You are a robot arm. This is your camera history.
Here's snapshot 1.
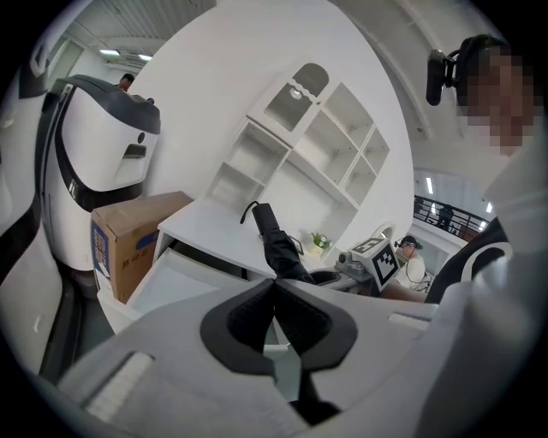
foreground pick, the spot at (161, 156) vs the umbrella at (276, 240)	The umbrella at (276, 240).
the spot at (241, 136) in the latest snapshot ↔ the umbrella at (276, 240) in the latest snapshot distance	73.1 cm.
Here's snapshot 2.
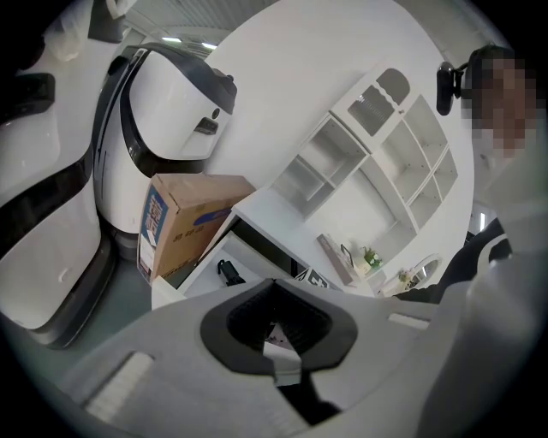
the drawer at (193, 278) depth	23.6 cm.
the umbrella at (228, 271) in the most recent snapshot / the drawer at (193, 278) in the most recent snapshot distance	11.1 cm.
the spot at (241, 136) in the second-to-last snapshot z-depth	67.5 cm.
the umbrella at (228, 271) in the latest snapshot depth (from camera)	33.5 cm.
